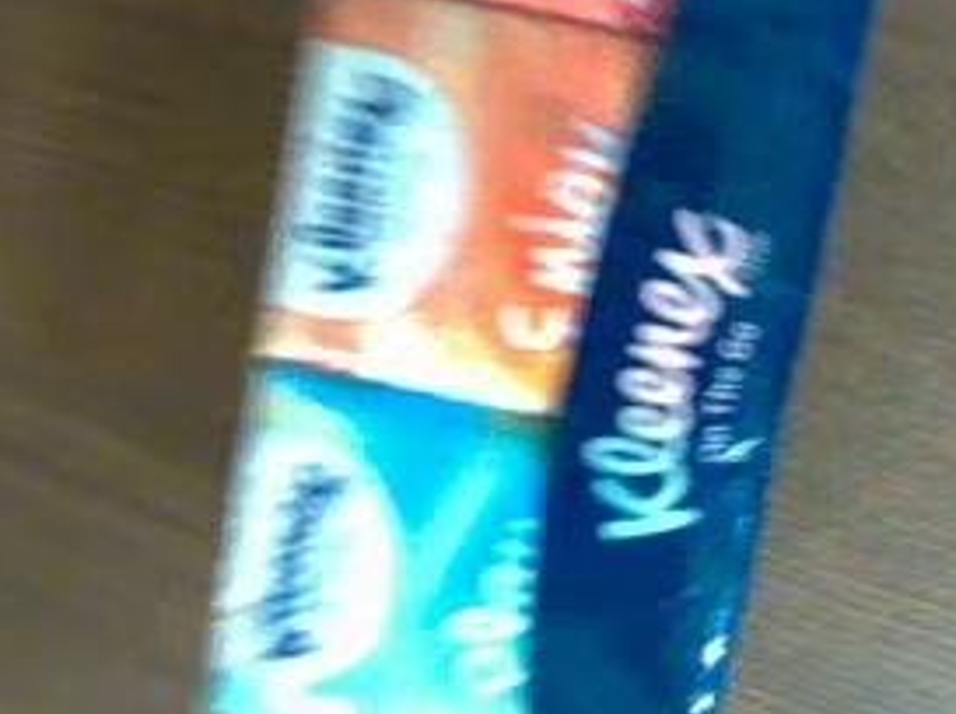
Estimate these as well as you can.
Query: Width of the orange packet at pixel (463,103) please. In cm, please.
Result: 4.4 cm
